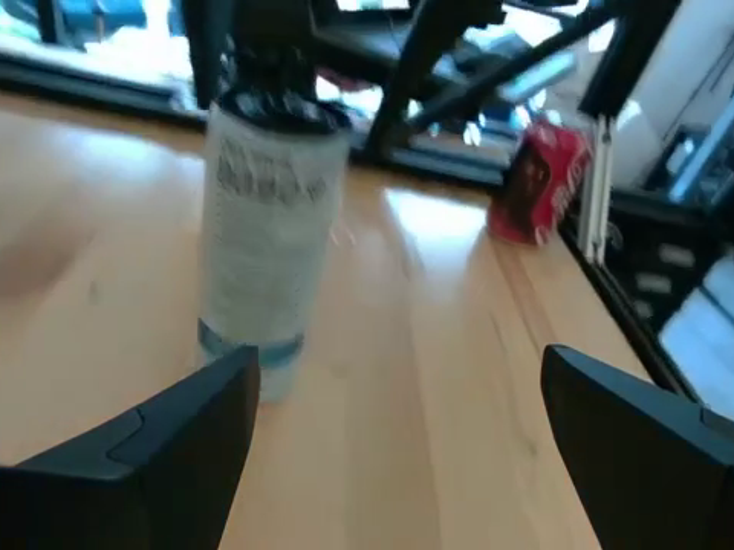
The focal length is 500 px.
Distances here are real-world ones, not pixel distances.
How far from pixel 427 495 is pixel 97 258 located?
262 millimetres

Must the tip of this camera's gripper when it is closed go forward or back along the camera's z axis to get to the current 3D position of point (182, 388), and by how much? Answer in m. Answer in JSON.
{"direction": "back", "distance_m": 0.030}

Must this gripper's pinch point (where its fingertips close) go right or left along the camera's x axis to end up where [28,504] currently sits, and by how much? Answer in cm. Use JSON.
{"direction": "left", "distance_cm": 3.4}

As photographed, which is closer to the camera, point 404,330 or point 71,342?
point 71,342

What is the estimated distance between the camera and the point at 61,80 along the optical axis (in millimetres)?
527

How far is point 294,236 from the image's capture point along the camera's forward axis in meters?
0.209

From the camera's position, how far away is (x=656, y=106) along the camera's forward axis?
3.151m

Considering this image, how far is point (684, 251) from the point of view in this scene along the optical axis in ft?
2.052

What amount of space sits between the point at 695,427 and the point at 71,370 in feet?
0.911

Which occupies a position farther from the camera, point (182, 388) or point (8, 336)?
point (8, 336)

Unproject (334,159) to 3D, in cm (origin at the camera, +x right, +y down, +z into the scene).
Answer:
(-1.4, -4.6, 20.0)

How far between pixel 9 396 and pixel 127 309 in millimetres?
81

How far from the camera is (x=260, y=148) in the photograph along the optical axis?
0.184 m

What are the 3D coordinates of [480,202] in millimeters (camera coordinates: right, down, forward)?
(128, -82, 564)

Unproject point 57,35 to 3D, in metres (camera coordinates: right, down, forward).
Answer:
(-1.173, -0.906, 1.820)

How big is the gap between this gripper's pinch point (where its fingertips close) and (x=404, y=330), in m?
0.243

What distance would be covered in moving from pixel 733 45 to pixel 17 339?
3.853 m

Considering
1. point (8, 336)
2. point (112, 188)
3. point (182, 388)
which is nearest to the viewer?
point (182, 388)

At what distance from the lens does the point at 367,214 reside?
18.75 inches

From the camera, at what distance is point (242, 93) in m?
0.192

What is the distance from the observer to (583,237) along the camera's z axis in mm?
523

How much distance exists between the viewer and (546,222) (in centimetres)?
47.3

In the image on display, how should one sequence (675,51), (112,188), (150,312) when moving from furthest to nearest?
(675,51), (112,188), (150,312)

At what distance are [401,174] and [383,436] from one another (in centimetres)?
35.8

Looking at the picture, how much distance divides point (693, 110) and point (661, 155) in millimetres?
349

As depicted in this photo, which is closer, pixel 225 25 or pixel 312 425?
pixel 225 25

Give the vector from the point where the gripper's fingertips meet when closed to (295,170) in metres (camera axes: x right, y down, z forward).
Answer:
(-0.034, -0.061, 0.081)
